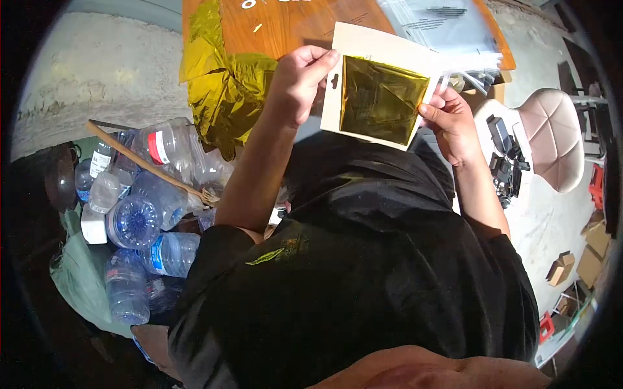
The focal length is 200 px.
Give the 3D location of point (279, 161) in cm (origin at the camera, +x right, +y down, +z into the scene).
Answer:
(-5.7, -4.3, 31.7)

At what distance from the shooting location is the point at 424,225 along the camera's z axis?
237 millimetres

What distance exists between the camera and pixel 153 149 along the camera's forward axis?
744 millimetres

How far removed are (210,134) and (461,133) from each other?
0.52 m

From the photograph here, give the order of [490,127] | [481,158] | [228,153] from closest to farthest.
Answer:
[481,158] → [228,153] → [490,127]

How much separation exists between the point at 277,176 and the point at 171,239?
0.82 metres

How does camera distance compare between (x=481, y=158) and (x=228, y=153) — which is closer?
(x=481, y=158)

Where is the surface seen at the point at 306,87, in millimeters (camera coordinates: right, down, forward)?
(-12, -135, 243)

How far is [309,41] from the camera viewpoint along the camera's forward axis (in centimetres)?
33.5

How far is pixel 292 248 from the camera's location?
0.23m

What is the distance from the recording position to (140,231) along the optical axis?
57.1 centimetres

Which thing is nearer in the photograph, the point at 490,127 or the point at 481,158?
the point at 481,158

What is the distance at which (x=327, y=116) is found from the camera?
329 mm

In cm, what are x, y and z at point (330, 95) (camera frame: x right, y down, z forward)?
(2.5, -14.9, 29.6)

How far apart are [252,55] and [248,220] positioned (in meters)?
0.36

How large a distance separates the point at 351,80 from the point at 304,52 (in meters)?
0.08

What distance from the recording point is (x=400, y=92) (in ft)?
0.82

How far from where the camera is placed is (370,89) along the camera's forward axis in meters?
0.26

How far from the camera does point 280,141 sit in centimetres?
28.9

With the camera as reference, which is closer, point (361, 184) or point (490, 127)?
point (361, 184)

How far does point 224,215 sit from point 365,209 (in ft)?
0.81

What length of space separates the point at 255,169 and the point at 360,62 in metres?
0.23

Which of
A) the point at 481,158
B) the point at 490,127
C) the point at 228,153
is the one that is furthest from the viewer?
the point at 490,127
